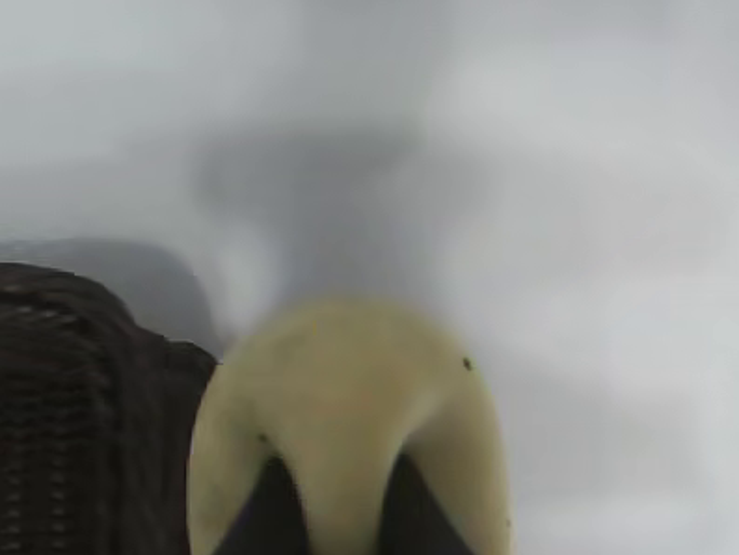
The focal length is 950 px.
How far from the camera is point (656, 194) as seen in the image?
28.2 centimetres

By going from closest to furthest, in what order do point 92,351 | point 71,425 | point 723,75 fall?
1. point 92,351
2. point 723,75
3. point 71,425

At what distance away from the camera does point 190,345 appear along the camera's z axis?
33.5 cm

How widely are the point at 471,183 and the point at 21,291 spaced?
0.476 feet

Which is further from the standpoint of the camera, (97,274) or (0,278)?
(97,274)

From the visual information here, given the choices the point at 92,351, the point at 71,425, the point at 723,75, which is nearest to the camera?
the point at 92,351

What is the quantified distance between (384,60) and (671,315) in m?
0.125

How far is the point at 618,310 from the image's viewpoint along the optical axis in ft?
0.926

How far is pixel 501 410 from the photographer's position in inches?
11.54

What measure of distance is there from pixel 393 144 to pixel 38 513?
7.49 inches

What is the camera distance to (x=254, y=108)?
341 mm

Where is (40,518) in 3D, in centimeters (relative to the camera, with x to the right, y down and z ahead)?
(-12.3, 9.0, 35.2)

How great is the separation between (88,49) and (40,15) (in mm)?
31

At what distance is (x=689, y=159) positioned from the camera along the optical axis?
27.9 cm

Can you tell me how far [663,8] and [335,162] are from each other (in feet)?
0.367

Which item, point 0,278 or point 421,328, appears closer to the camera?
point 0,278

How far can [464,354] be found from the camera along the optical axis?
29.9 centimetres

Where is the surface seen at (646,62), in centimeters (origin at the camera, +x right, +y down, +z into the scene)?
(8.1, -6.3, 28.8)

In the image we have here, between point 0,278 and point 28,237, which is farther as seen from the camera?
point 28,237

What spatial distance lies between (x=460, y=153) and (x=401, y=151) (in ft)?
0.068

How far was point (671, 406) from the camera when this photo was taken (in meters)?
0.274

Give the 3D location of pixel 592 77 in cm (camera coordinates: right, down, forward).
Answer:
(6.7, -6.0, 29.4)

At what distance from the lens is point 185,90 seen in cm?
35.3
